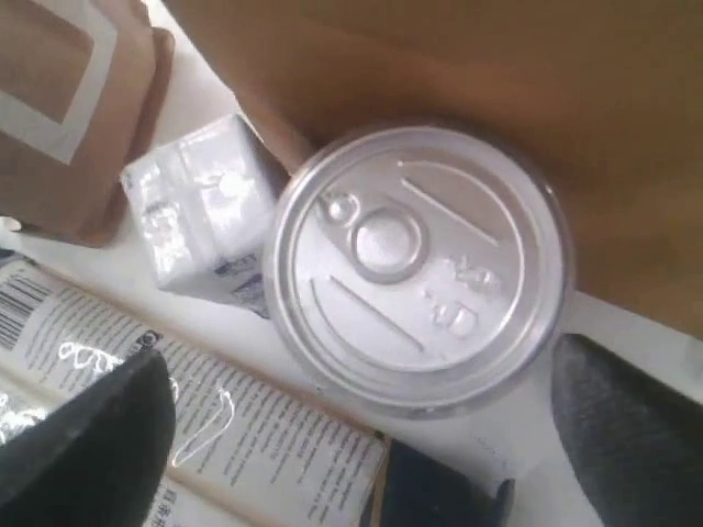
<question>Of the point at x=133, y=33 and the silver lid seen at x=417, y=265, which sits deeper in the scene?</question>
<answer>The point at x=133, y=33</answer>
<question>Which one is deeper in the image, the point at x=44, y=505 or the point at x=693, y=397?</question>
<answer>The point at x=693, y=397</answer>
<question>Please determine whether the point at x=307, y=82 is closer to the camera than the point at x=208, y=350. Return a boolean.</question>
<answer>True</answer>
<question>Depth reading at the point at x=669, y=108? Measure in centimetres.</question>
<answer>10.3 centimeters</answer>
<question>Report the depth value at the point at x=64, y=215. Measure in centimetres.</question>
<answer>24.3 centimeters</answer>
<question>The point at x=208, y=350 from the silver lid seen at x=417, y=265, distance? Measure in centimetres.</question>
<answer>14.2 centimeters</answer>
